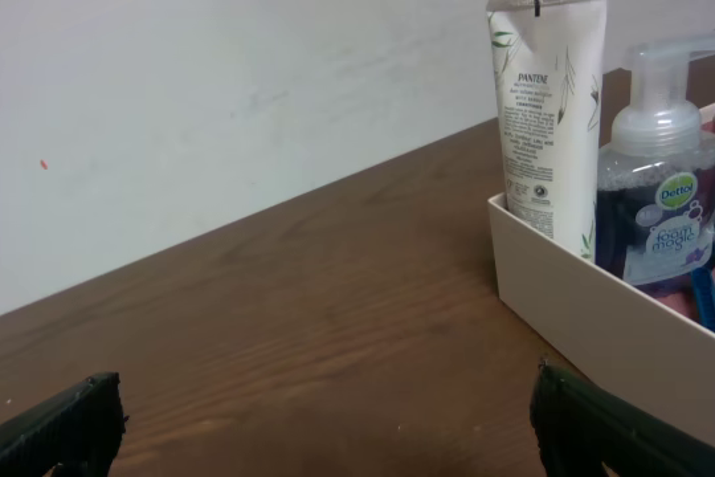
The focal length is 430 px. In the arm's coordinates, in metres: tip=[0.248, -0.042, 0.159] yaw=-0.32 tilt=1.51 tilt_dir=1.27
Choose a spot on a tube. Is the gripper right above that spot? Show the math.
Tube: at (546, 32)
Where the gripper would land: below the picture
Error right in the picture ≈ 0.127 m
Error up in the picture ≈ 0.173 m
Picture right, in the arm's axes = (cos(yaw), sin(yaw)) = (cos(-0.32), sin(-0.32)) = (0.949, -0.315)
Picture up, in the arm's axes = (-sin(yaw), cos(yaw)) = (0.315, 0.949)
Move = error right × picture right + error up × picture up = 0.127 × (0.949, -0.315) + 0.173 × (0.315, 0.949) = (0.175, 0.124) m
New position = tip + move = (0.248, -0.042) + (0.175, 0.124) = (0.423, 0.082) m
Distance to move = √(0.175² + 0.124²) = 0.214 m
Lined up (within 0.02 m)? 0.214 ≥ 0.02, so no
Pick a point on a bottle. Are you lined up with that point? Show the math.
Bottle: at (664, 160)
Where the gripper would land: below the picture
Error right in the picture ≈ 0.190 m
Error up in the picture ≈ 0.170 m
Picture right, in the arm's axes = (cos(yaw), sin(yaw)) = (cos(-0.32), sin(-0.32)) = (0.949, -0.315)
Picture up, in the arm's axes = (-sin(yaw), cos(yaw)) = (0.315, 0.949)
Move = error right × picture right + error up × picture up = 0.190 × (0.949, -0.315) + 0.170 × (0.315, 0.949) = (0.234, 0.101) m
New position = tip + move = (0.248, -0.042) + (0.234, 0.101) = (0.482, 0.059) m
Distance to move = √(0.234² + 0.101²) = 0.255 m
Lined up (within 0.02 m)? 0.255 ≥ 0.02, so no
